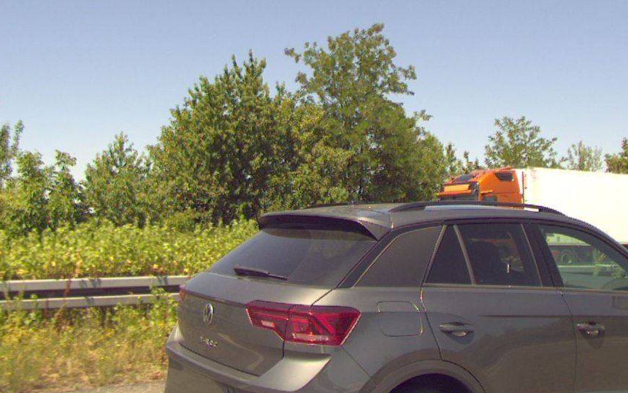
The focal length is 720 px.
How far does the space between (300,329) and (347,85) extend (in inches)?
1475

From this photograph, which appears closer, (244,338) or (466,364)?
(244,338)

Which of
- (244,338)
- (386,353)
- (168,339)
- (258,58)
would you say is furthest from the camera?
(258,58)

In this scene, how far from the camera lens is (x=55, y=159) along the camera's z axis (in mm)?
30995

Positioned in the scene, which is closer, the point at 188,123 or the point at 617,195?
the point at 617,195

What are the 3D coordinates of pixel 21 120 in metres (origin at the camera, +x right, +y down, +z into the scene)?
(-15.90, -4.00, 38.48)

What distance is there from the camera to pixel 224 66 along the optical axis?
113ft

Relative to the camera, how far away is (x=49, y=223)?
3087 centimetres

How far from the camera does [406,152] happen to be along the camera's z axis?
38.9 metres

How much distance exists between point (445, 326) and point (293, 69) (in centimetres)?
3827

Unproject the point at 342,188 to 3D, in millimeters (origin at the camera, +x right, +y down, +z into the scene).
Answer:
(1484, -390, 37345)

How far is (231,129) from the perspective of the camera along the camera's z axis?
34.9 meters

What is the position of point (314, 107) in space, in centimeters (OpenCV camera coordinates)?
(1, -459, 3885)

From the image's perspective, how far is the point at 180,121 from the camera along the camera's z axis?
1492 inches

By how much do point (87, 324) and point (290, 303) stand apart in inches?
35.8

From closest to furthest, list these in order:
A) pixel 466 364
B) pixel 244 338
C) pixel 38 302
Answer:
pixel 38 302, pixel 244 338, pixel 466 364

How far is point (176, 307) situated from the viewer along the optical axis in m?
2.81

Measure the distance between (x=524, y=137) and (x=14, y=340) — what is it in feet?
158

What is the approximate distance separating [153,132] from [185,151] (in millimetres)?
5628

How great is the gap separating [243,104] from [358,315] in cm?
3373

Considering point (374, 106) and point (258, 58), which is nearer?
point (258, 58)

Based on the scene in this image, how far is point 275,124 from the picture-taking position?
36.6 m

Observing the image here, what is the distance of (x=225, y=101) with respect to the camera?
36585 millimetres
